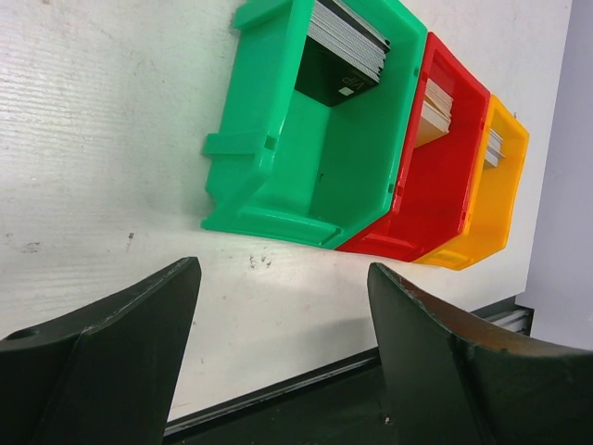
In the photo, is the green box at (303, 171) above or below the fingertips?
above
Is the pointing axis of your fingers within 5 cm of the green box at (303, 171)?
no
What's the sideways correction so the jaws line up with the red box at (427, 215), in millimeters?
right: 138 mm
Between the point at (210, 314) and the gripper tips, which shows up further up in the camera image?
the gripper tips
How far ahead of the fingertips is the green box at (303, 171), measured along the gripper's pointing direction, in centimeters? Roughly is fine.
15 cm
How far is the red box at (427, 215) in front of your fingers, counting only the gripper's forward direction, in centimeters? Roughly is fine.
16 cm
